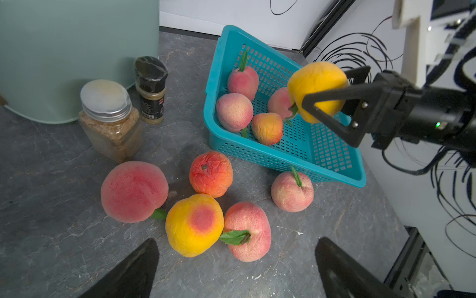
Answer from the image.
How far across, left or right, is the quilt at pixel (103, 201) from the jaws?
No quilt in view.

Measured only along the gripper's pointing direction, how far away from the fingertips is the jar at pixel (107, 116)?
0.106 meters.

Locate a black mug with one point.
No black mug in view.

